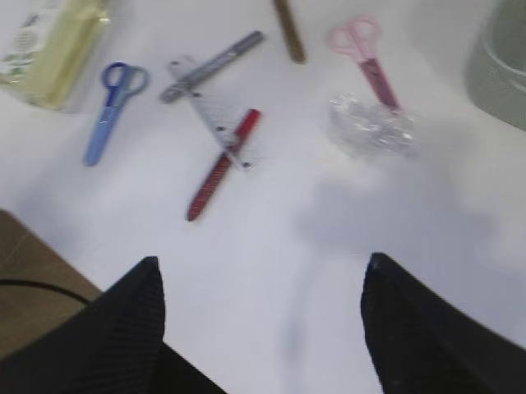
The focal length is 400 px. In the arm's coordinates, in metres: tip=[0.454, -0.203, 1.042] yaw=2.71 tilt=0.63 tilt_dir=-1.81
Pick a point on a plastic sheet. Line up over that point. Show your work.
Plastic sheet: at (374, 126)
Spot straight below the gripper: (296, 261)
Error right in the picture ≈ 0.081 m
Error up in the picture ≈ 0.131 m
Picture right, in the arm's axes = (cos(yaw), sin(yaw)) = (cos(2.71), sin(2.71)) = (-0.908, 0.418)
Picture up, in the arm's axes = (-sin(yaw), cos(yaw)) = (-0.418, -0.908)
Move = error right * picture right + error up * picture up = 0.081 * (-0.908, 0.418) + 0.131 * (-0.418, -0.908) = (-0.128, -0.085) m
New position = tip + move = (0.454, -0.203) + (-0.128, -0.085) = (0.326, -0.288) m
Length of the move = sqrt((-0.128)^2 + (-0.085)^2) = 0.154 m
Lined up before the move (within 0.02 m)? 0.154 >= 0.02, so no
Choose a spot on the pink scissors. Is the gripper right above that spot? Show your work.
Pink scissors: at (366, 57)
Spot straight below the gripper: (296, 261)
Error right in the picture ≈ 0.078 m
Error up in the picture ≈ 0.210 m
Picture right, in the arm's axes = (cos(yaw), sin(yaw)) = (cos(2.71), sin(2.71)) = (-0.908, 0.418)
Picture up, in the arm's axes = (-sin(yaw), cos(yaw)) = (-0.418, -0.908)
Move = error right * picture right + error up * picture up = 0.078 * (-0.908, 0.418) + 0.210 * (-0.418, -0.908) = (-0.159, -0.158) m
New position = tip + move = (0.454, -0.203) + (-0.159, -0.158) = (0.295, -0.361) m
Length of the move = sqrt((-0.159)^2 + (-0.158)^2) = 0.224 m
Lined up (within 0.02 m)? 0.224 >= 0.02, so no
